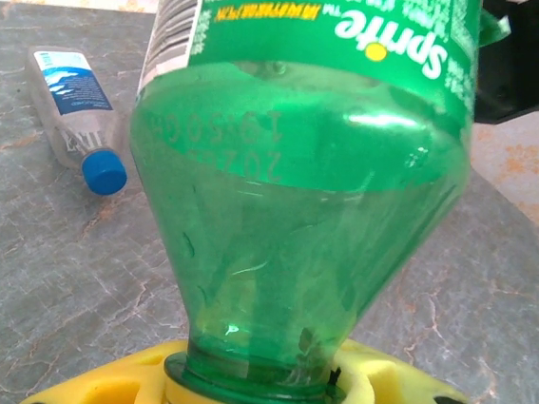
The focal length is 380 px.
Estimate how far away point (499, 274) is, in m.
0.431
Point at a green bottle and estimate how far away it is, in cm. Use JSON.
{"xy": [301, 118], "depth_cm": 5.1}
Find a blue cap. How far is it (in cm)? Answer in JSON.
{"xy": [105, 175], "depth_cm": 27.5}
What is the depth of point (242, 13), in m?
0.057
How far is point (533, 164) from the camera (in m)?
0.585
